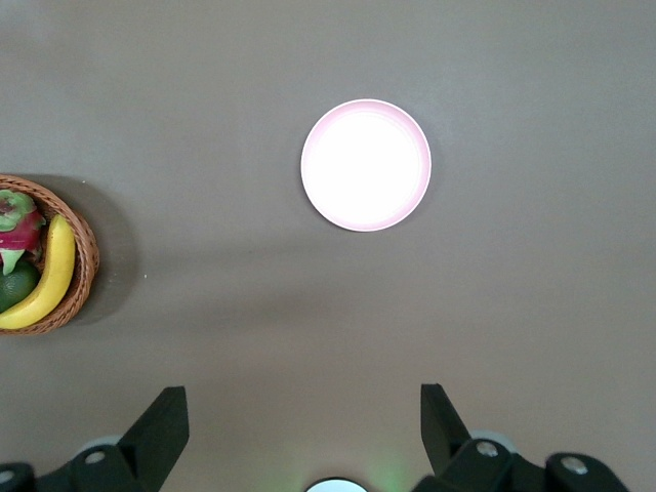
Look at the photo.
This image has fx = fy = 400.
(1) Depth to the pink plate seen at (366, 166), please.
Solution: 60.5 cm
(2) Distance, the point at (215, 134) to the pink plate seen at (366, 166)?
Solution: 23.7 cm
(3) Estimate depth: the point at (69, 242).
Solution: 59.4 cm
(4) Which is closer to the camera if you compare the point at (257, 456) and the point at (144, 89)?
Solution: the point at (144, 89)
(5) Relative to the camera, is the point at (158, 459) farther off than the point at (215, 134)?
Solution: no
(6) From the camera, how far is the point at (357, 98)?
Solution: 59.5 cm
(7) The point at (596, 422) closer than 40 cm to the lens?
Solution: no
